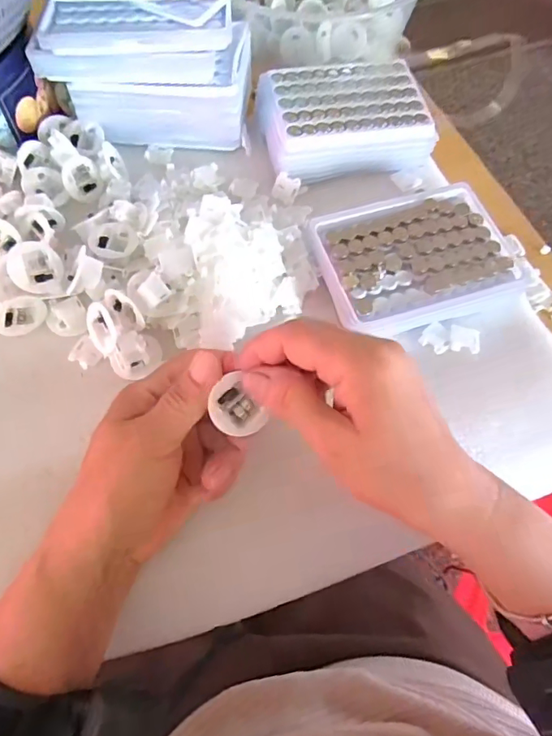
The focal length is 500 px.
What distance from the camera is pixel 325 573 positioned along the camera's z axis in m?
0.30

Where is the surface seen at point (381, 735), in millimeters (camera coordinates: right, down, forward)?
(61, 215, 289)

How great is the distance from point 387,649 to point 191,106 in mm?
456

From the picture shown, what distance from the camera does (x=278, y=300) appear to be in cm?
34.8

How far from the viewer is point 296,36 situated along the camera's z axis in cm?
47.4

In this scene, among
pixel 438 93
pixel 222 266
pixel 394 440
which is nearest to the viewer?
pixel 394 440

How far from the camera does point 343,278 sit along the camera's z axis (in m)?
0.34

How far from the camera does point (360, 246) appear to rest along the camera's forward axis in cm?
34.4

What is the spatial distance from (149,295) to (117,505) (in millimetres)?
139

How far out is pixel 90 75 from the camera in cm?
36.3

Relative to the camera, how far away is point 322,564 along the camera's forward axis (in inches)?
11.82

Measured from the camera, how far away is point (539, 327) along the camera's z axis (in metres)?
0.36

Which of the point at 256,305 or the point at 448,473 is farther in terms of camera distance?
the point at 256,305

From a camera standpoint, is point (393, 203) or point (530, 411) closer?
point (530, 411)

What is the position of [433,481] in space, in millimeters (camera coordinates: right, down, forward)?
(68, 49, 214)

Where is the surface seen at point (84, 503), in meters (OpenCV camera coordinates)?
(-0.091, 0.064, 0.235)

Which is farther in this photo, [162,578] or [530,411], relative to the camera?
[530,411]

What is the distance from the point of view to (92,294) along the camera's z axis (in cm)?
33.3

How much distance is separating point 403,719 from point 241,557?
0.463 feet

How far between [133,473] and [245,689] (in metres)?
0.20

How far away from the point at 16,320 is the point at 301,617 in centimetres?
33.7

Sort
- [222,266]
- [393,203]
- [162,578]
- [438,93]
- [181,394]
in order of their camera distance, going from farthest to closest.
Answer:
[438,93] > [393,203] > [222,266] > [162,578] > [181,394]

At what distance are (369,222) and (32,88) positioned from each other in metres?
0.28
